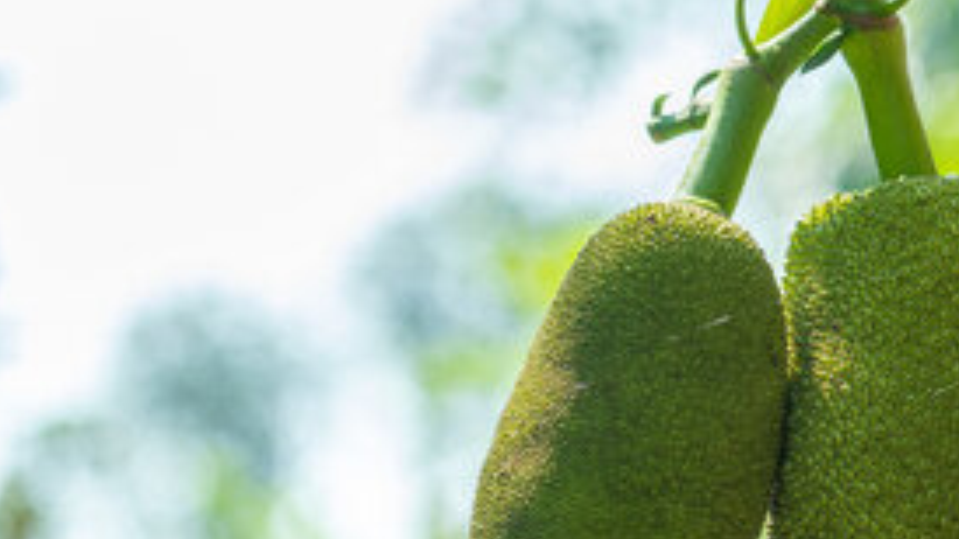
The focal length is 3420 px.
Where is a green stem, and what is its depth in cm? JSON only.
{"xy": [747, 113], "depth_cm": 147.0}
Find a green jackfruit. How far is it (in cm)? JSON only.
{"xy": [922, 477], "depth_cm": 131.5}
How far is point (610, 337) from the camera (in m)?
1.383
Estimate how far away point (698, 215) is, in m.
1.422
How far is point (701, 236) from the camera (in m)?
1.407
